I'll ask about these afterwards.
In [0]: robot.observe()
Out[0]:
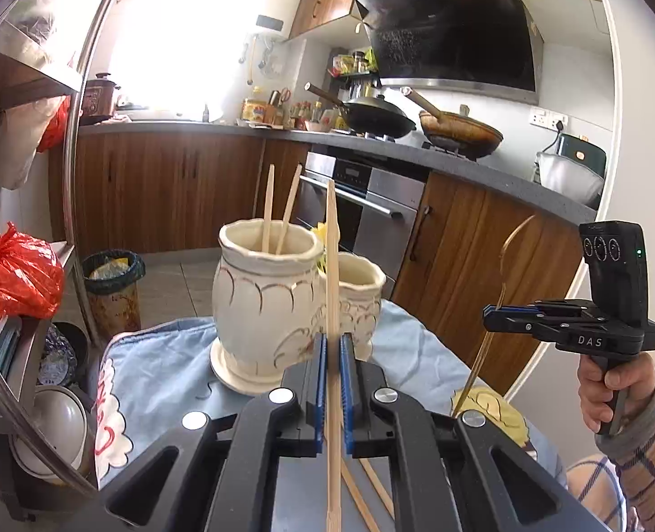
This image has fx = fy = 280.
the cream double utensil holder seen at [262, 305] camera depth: 19.8 cm
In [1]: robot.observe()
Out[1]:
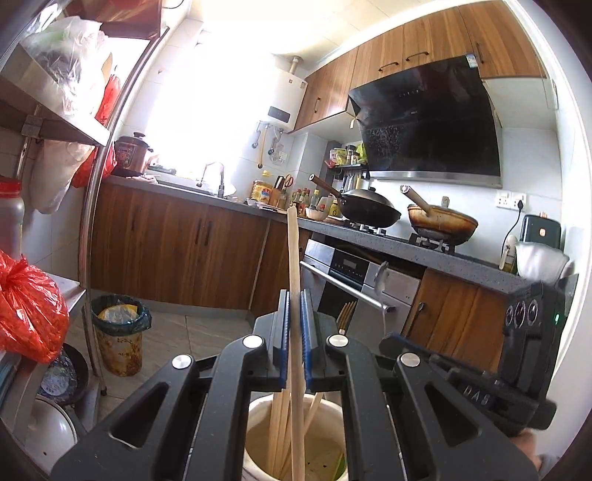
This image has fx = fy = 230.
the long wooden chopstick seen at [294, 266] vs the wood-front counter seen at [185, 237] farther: the wood-front counter
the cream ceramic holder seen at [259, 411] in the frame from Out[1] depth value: 11.7 cm
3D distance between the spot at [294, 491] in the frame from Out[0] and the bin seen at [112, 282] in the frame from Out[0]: 88.8 cm
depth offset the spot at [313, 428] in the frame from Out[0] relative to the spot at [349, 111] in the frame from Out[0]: -100.5 cm
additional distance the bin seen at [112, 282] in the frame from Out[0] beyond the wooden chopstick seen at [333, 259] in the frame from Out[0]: 58.1 cm
